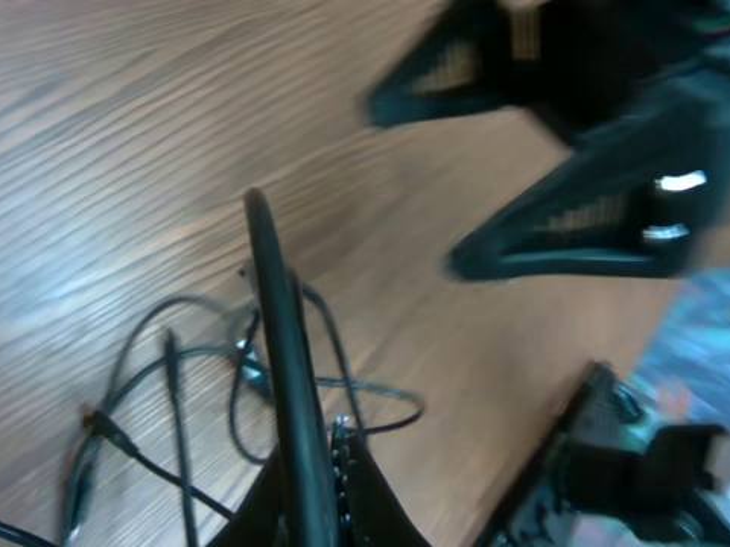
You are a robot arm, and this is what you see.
Q: Work out how far pixel (111, 515) is from the camera's viewpoint. Give it in mm.
A: 287
Q: Work out how far pixel (551, 269) is from the camera's viewpoint. Give it in mm.
A: 166
Q: Work out how far pixel (549, 129) is from the camera's viewpoint. Give it in mm.
A: 229
Q: Work out how far pixel (371, 321) is from the camera's viewpoint. Give it in mm.
A: 425
